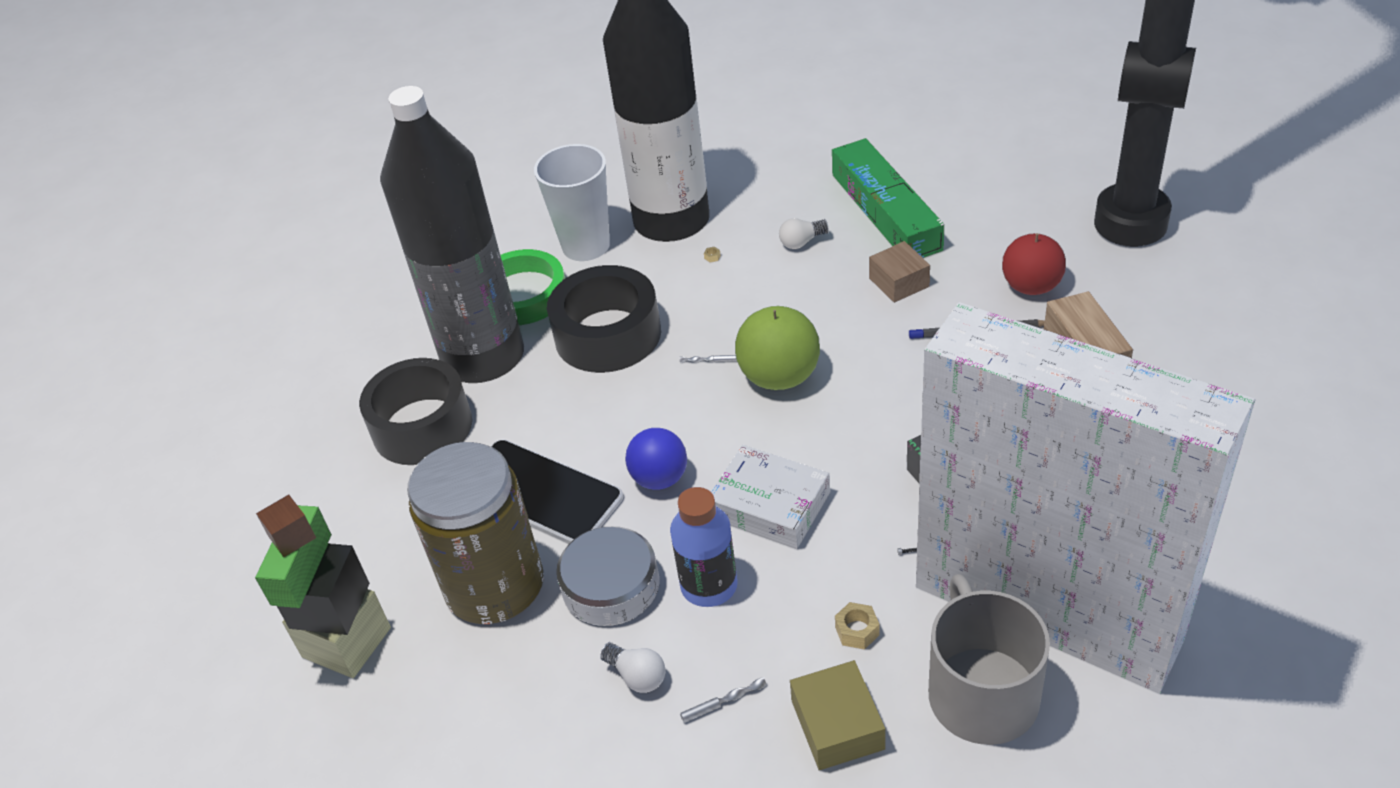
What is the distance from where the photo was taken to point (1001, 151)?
1.515 metres

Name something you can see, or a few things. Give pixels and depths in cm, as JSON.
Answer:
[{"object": "block", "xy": [295, 567], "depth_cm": 100.4}]

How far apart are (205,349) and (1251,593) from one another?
1.057m

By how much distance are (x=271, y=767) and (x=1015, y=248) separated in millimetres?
838

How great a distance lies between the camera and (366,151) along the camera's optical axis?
164.1cm

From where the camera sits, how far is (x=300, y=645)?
1092 mm

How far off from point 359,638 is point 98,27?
128.7cm

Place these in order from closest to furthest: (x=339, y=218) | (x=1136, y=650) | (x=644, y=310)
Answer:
(x=1136, y=650) < (x=644, y=310) < (x=339, y=218)

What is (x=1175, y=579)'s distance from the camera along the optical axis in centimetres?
91.5

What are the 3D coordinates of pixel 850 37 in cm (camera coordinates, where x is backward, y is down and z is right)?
(-171.9, -46.8, 19.8)

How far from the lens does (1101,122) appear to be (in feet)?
5.038

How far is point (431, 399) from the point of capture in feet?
4.319

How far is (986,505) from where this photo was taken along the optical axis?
97.8 centimetres

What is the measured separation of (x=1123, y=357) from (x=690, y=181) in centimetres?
64.2

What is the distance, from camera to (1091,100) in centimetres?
156.8

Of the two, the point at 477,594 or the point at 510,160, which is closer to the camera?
the point at 477,594

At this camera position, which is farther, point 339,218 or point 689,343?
point 339,218

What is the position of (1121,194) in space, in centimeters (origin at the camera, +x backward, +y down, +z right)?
(-135.6, -20.7, 43.6)
